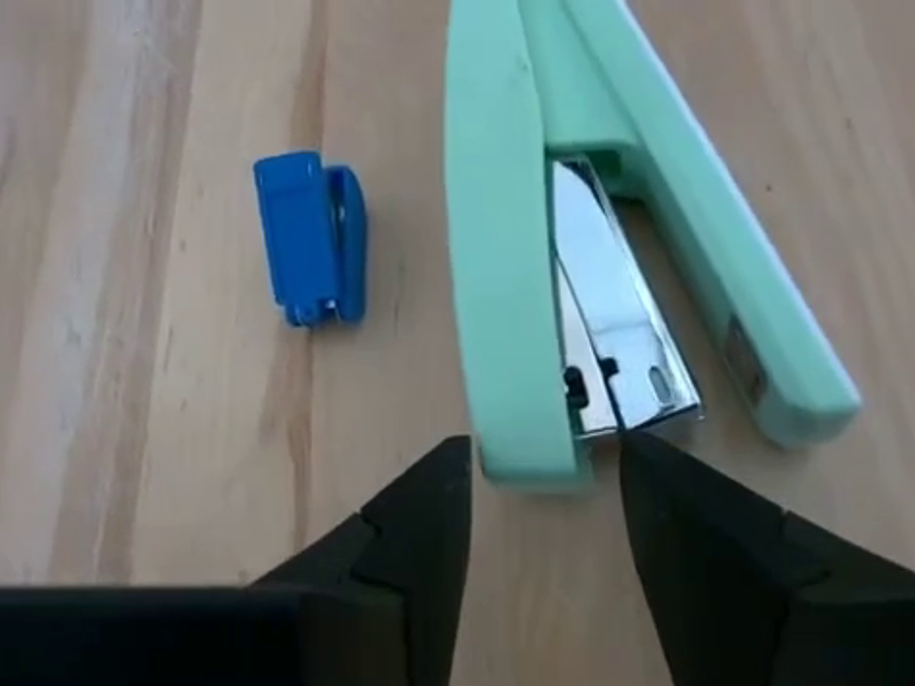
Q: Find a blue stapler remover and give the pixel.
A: (313, 239)
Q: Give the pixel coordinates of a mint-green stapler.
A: (607, 232)
